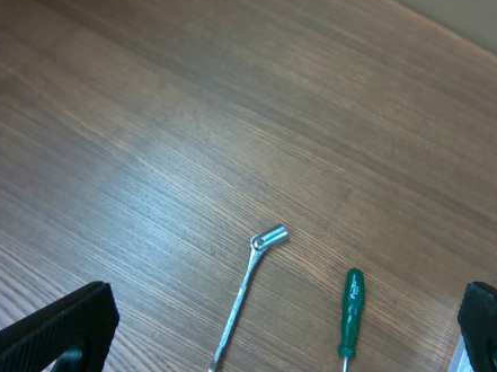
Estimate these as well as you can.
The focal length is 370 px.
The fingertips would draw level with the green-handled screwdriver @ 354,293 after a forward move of 18 cm.
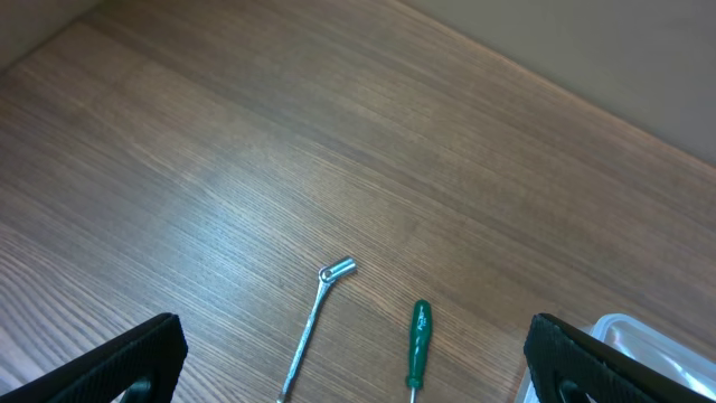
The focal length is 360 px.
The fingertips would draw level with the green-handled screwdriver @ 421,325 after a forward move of 18 cm.
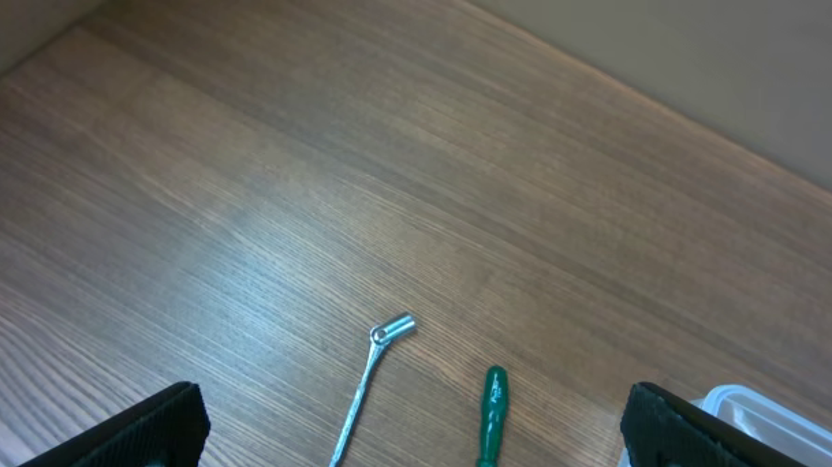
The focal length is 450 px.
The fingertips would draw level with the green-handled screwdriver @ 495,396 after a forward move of 18 cm.
